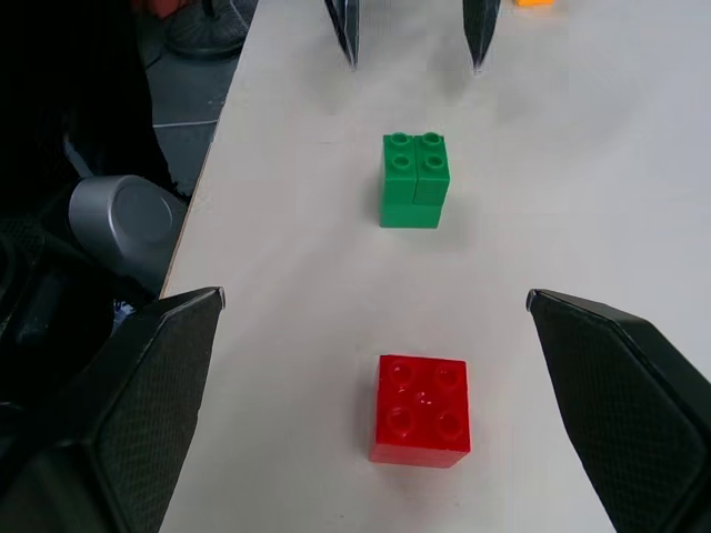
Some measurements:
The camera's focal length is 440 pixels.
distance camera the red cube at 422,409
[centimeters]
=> 15.0cm
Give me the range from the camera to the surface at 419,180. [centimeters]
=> 20.4cm
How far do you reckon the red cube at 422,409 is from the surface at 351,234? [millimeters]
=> 110mm
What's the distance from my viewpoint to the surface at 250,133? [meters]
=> 0.280m
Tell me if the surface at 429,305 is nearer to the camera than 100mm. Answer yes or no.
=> No
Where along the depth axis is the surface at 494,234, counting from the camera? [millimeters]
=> 235mm
